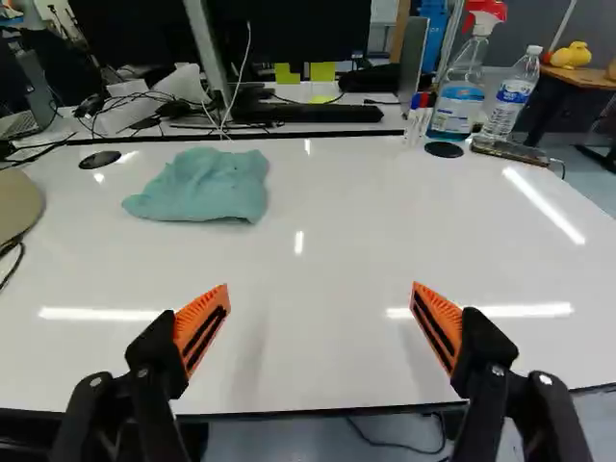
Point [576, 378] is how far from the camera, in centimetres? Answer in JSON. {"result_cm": 20.2}
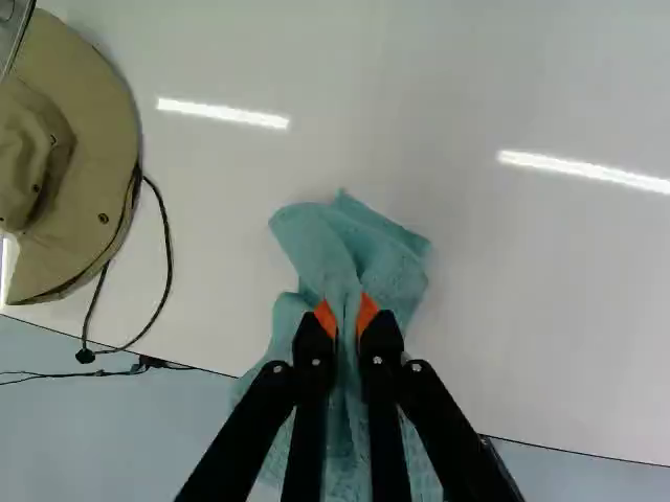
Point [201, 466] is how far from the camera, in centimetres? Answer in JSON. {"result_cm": 8.4}
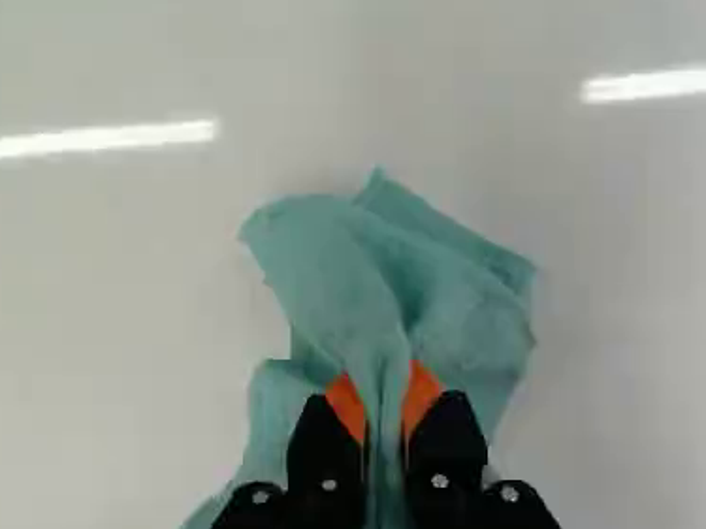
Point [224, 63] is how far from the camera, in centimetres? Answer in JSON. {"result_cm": 30.4}
